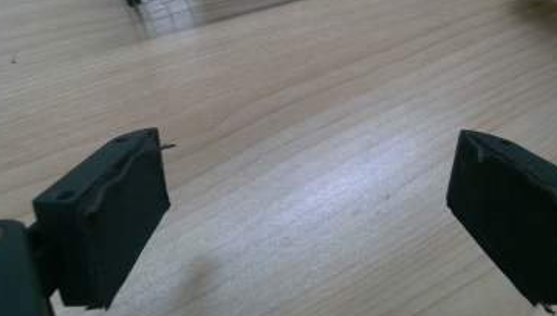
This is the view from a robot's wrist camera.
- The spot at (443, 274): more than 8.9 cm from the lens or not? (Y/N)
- Y
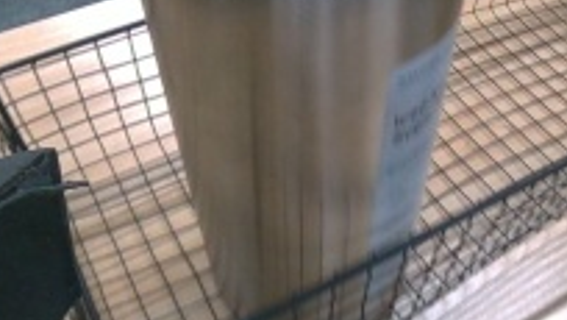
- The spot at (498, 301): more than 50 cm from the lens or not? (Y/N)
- N
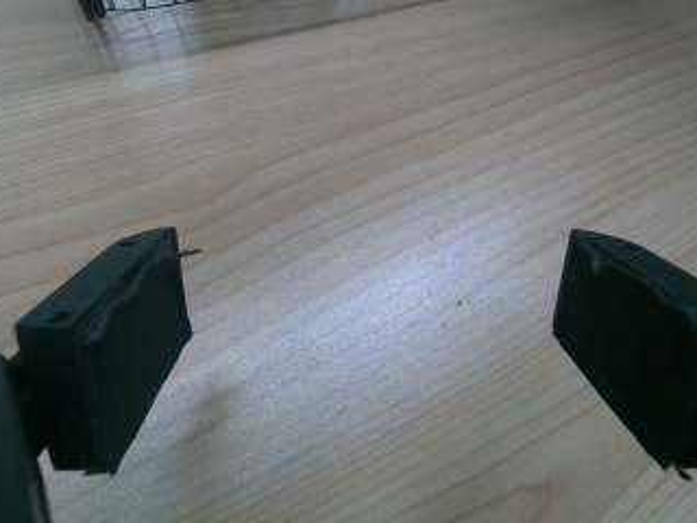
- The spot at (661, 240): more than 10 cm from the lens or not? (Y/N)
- Y
